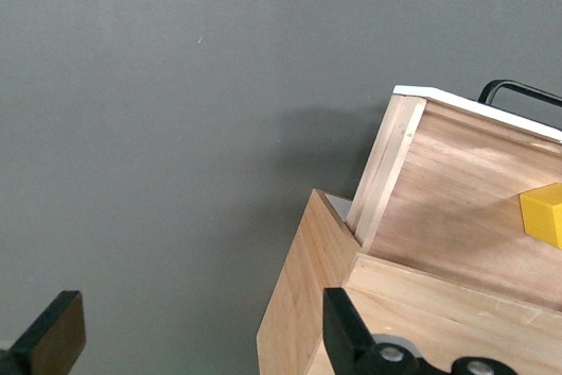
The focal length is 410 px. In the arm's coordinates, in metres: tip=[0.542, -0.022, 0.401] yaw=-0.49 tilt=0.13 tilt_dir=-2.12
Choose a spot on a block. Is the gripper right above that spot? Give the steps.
Block: pixel (542, 204)
Where the gripper would land: (226, 141)
Error right in the image ≈ 0.328 m
Error up in the image ≈ -0.044 m
Image right, in the arm's axes = (cos(yaw), sin(yaw)) = (cos(-0.49), sin(-0.49)) = (0.882, -0.471)
Image up, in the arm's axes = (-sin(yaw), cos(yaw)) = (0.471, 0.882)
Move = error right · image right + error up · image up = 0.328 · (0.882, -0.471) + (-0.044) · (0.471, 0.882) = (0.269, -0.193) m
Target = tip + move = (0.542, -0.022) + (0.269, -0.193) = (0.811, -0.215) m
Length of the move = √(0.269² + (-0.193)²) = 0.331 m
Lined up (within 0.02 m)? 0.331 ≥ 0.02, so no
